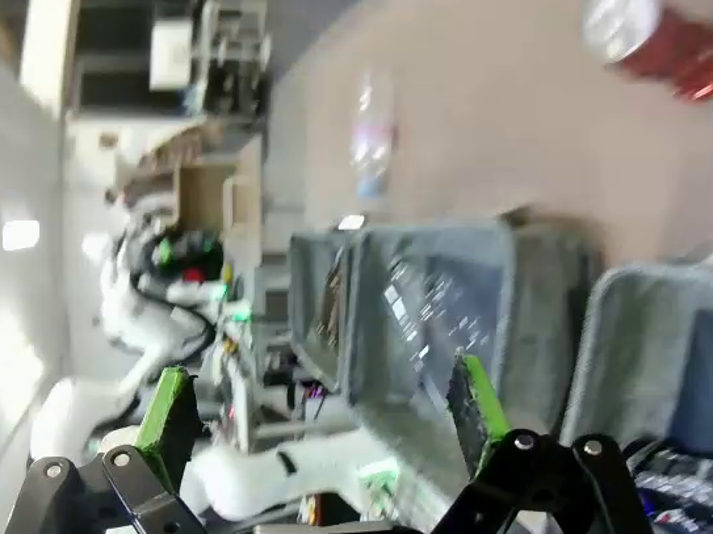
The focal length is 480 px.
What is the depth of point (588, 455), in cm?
8.8
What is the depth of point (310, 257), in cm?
85.6
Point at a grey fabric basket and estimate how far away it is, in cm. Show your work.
Pixel: (314, 251)
Opposite edges: (308, 370), (323, 234)
Size in pixels = √((323 − 308)² + (370 − 234)²) = 137 px
True size ≈ 23.1 cm
Depth = focal length × true size ÷ size in pixels = 480 × 23.1 ÷ 137 = 80.9 cm
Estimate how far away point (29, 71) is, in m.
4.152
